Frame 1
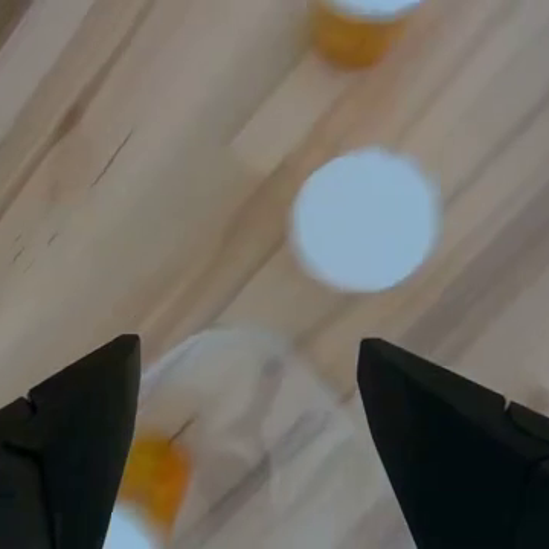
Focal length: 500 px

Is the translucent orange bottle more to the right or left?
right
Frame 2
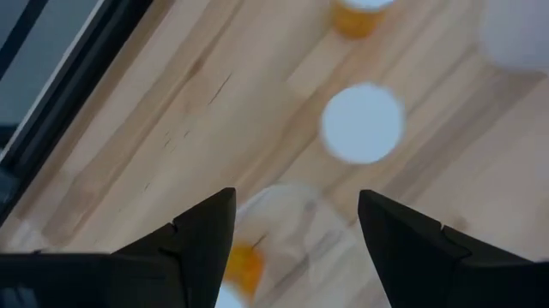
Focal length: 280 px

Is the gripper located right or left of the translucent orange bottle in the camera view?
left
